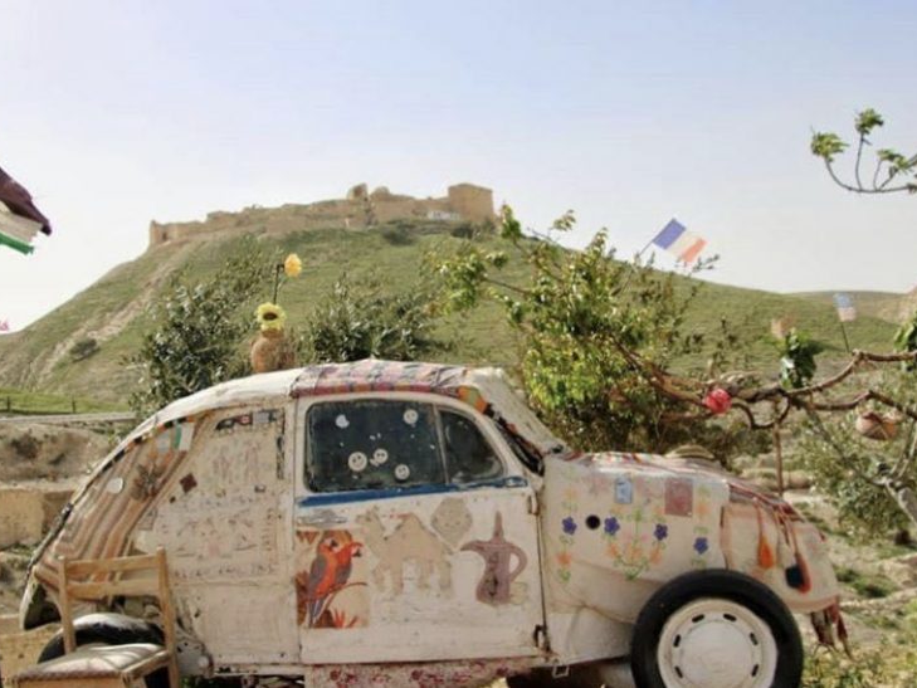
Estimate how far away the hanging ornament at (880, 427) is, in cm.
645.3
